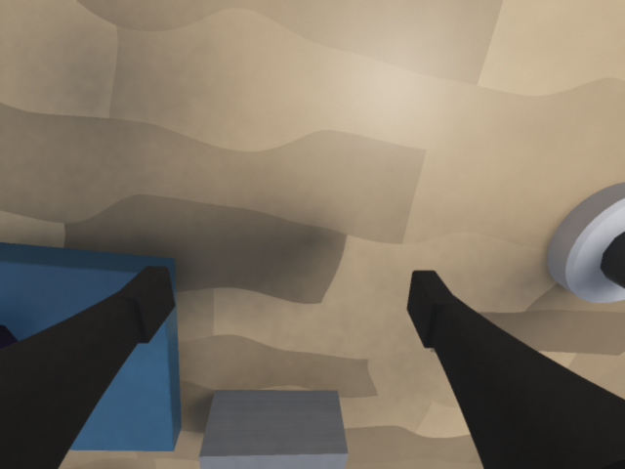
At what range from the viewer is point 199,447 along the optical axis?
11.71 inches

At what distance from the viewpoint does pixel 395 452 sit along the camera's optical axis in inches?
12.80

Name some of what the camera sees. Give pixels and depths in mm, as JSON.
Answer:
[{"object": "block", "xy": [274, 430], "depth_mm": 238}, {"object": "box", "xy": [73, 287], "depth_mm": 187}]

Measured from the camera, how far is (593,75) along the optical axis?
0.18 meters

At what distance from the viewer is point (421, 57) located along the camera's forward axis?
0.547 feet

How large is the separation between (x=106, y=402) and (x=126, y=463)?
12.3 cm

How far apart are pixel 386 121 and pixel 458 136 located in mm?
47

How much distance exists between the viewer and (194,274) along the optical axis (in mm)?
214

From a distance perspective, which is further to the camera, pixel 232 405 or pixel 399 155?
pixel 232 405

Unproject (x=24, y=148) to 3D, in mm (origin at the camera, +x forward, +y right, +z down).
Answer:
(172, -162, -49)

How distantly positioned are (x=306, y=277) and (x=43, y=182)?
0.565ft

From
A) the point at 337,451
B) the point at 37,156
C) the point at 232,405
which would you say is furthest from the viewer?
the point at 232,405

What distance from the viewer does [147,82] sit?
0.16 meters

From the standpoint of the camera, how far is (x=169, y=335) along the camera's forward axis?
21.4 cm

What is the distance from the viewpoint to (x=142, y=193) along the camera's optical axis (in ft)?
0.61

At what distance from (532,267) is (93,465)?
0.44 m

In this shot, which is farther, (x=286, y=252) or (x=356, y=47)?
(x=286, y=252)

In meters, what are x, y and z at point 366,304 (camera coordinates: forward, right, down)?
(0.237, 0.042, 0.054)
